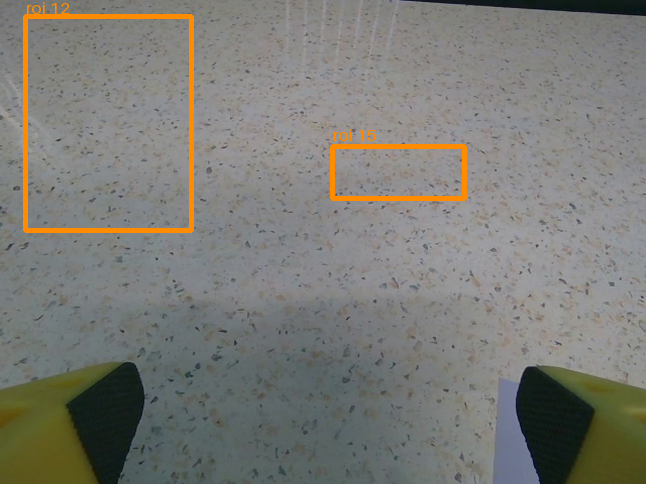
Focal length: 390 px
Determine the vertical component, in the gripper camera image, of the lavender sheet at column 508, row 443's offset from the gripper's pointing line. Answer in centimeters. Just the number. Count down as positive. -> 6.3
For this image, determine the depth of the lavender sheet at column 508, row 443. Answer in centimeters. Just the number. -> 14.8
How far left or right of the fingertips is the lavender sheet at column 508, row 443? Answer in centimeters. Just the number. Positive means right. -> 6.9
